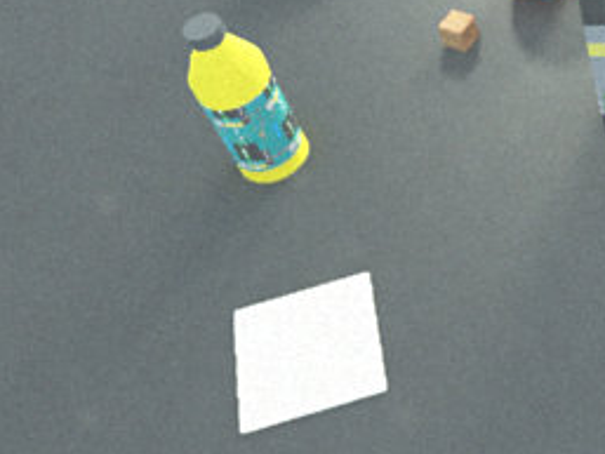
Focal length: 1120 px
> Find the depth of the bottle at column 243, row 102.
approx. 92.7 cm
> i need the depth for the spot at column 196, row 448
approx. 86.0 cm
> How far off is the spot at column 547, row 48 from whoever took this picture?
approx. 98.7 cm
> distance the bottle at column 243, row 102 and the spot at column 144, row 27
approx. 30.2 cm
> Could you estimate how far the spot at column 262, row 102 is from the camera?
approx. 93.6 cm
